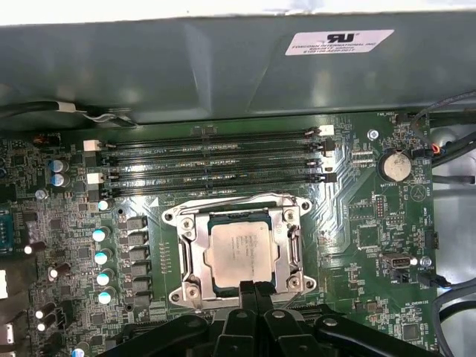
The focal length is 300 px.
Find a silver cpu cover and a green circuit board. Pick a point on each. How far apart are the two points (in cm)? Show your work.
Silver cpu cover: at (227, 247), depth ≈ 19.5 cm
Green circuit board: at (366, 216), depth ≈ 21.0 cm
Difference across the image ≈ 10.1 cm
Depth difference = 21.0 - 19.5 = 1.5 cm
Straight-line distance = sqrt(difference across the image^2 + depth difference^2) = sqrt(10.1^2 + 1.5^2) = 10.2 cm
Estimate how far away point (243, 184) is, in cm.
20.2
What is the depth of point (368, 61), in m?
0.112
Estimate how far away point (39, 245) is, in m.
0.190
